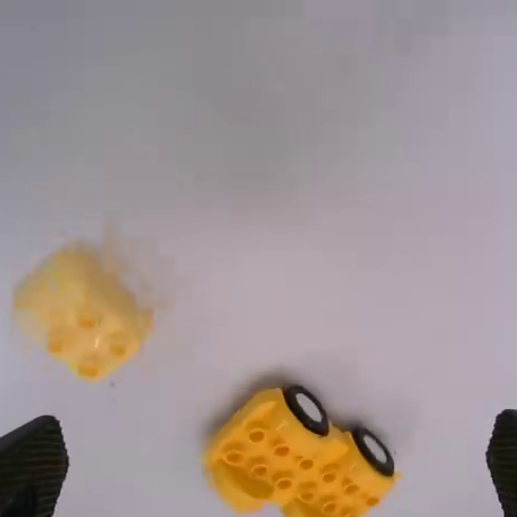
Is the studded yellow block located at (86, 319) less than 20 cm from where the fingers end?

Yes

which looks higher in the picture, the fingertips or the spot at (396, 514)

The fingertips

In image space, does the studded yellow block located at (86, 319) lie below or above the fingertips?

Above

